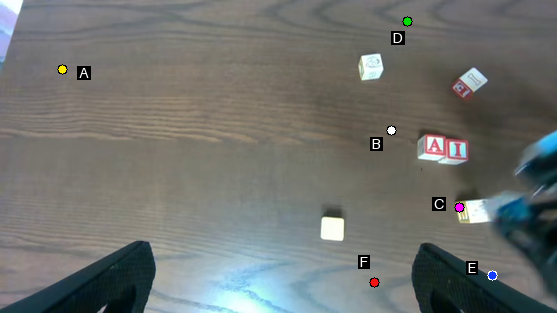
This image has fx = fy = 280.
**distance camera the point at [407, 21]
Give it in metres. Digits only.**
0.491

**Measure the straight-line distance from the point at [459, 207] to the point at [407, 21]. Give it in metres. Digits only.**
0.324

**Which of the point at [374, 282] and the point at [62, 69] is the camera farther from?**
point at [62, 69]

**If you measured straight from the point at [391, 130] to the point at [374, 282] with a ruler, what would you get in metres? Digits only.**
0.229

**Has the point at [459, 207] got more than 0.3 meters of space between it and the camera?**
Yes

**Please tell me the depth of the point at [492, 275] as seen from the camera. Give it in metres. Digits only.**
0.388

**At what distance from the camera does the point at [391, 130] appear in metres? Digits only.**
0.448

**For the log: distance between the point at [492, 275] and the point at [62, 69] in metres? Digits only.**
0.797

